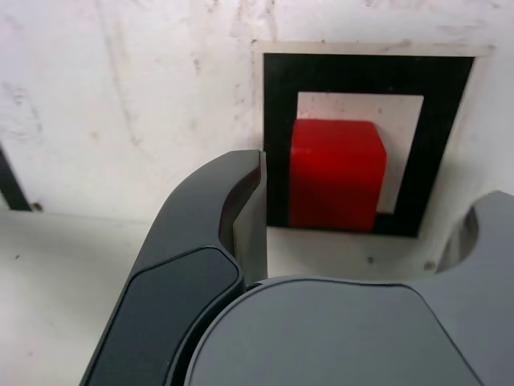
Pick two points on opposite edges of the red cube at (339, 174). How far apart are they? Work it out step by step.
Actual size: about 3.8 cm
Endpoints: (289, 172), (382, 177)
Size in pixels = sqrt((382 - 289)^2 + (177 - 172)^2) = 93 px
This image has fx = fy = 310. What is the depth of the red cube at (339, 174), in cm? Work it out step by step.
Depth = focal length * actual size / size in pixels = 310 * 3.8 / 93 = 12.7 cm
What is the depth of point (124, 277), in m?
0.255
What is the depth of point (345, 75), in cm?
15.2
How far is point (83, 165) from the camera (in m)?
0.201
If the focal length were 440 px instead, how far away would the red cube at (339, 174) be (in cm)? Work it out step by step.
Depth = focal length * actual size / size in pixels = 440 * 3.8 / 93 = 18.0 cm
